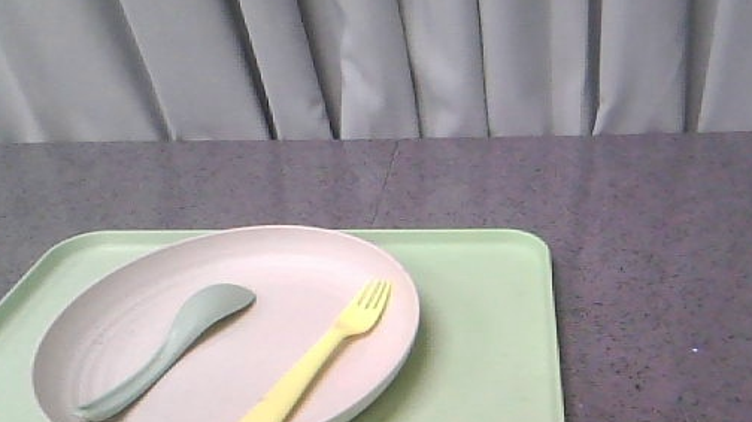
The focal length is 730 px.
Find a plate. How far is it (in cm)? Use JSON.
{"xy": [305, 272], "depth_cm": 51.7}
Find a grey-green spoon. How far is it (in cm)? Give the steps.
Pixel: (215, 301)
Endpoints: (81, 418), (238, 285)
Apparent size = sqrt((238 - 81)**2 + (418 - 285)**2) = 206 px
Physical size ~ 12.8 cm
Distance from the camera = focal length * physical size / apparent size = 730 * 12.8 / 206 = 45.4 cm
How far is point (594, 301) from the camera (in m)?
0.49
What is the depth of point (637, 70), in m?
0.69
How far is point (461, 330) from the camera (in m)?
0.47
